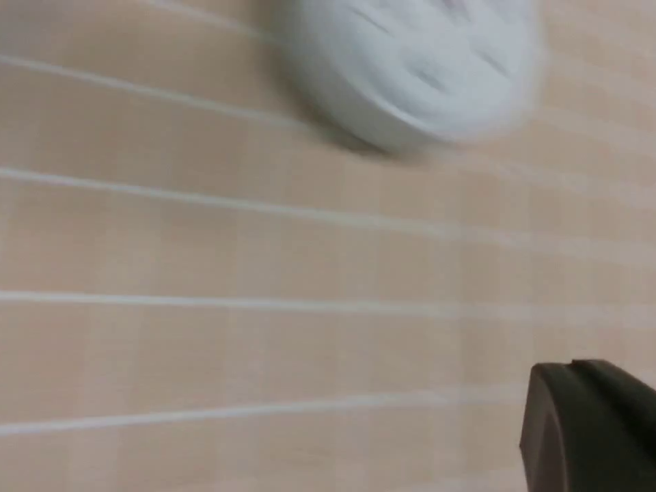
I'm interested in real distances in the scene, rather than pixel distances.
A straight line from pixel (447, 234) to pixel (128, 306) would be 6.4 inches long.
As for pixel (307, 421) and pixel (447, 234), the farther away is pixel (447, 234).
Of pixel (137, 133) and pixel (72, 456), nearest the camera position is pixel (72, 456).
Pixel (209, 260) sits deeper in the scene than pixel (11, 328), by 1.7 inches.
The estimated depth of pixel (128, 306) from the camera is 9.0 inches.
A straight line from pixel (209, 260) to pixel (307, 421) would be 3.1 inches long.
The vector from pixel (137, 133) to pixel (72, 456) has a length of 4.8 inches.
